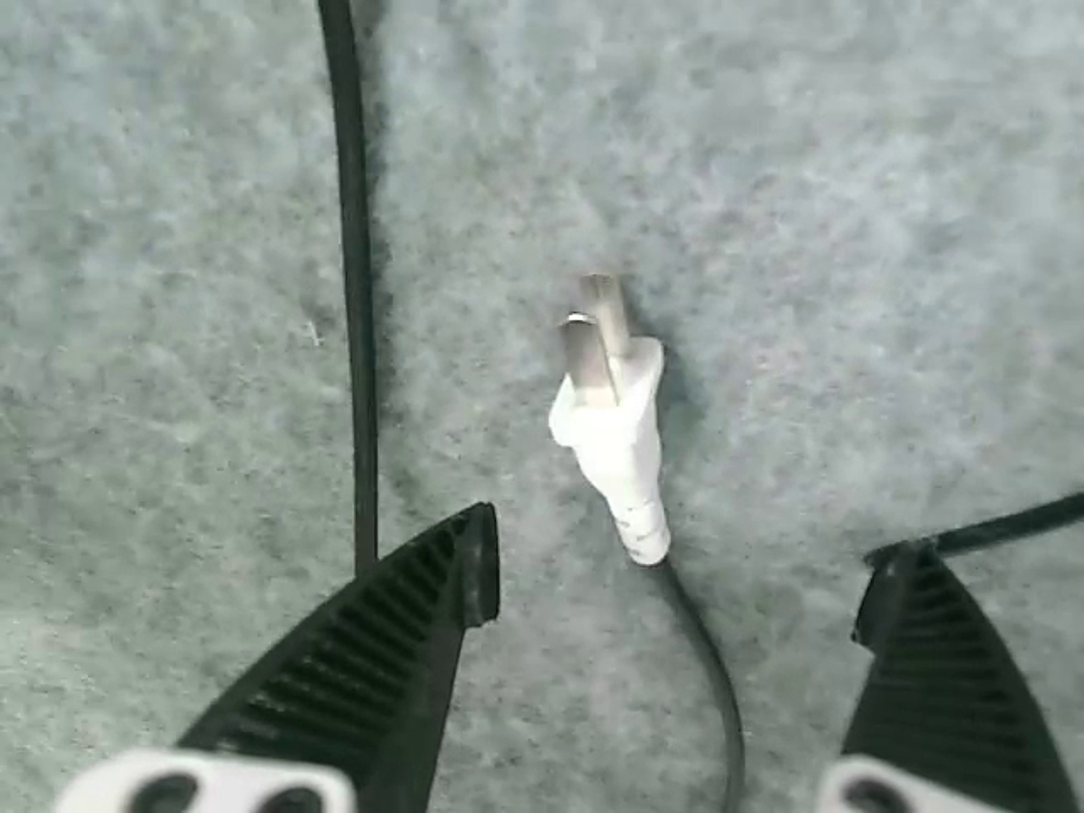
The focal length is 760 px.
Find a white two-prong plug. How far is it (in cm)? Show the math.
Location: (608, 425)
Edge pixels: (603, 274), (610, 510)
Span in the image = sqrt((610 - 603)^2 + (510 - 274)^2) = 236 px
True span: about 4.2 cm
Distance = focal length * true span / span in the image = 760 * 4.2 / 236 = 13.5 cm
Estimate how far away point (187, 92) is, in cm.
12.9
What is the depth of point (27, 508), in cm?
17.9
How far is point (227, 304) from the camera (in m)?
0.144
